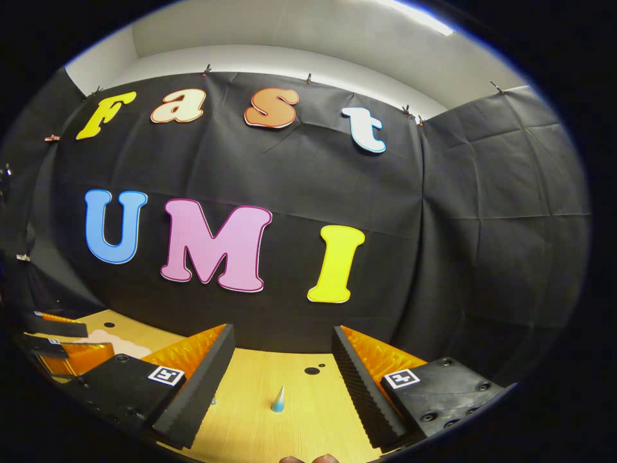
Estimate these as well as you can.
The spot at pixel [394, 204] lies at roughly 77.5 cm from the camera.
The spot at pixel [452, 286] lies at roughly 63.7 cm from the camera.
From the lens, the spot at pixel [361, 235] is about 72.6 cm away.
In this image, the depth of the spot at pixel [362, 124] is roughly 76.6 cm.
